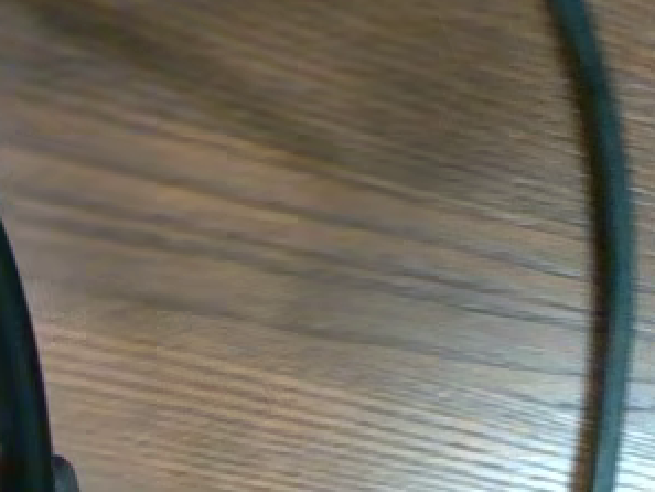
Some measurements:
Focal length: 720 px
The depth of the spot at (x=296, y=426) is 139 millimetres.
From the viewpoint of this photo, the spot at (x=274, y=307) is 135 millimetres away.
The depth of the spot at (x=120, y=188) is 129 millimetres.
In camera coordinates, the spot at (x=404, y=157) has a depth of 130 millimetres.
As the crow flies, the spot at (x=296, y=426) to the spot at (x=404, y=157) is 55 millimetres.
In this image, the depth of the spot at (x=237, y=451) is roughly 140 millimetres.
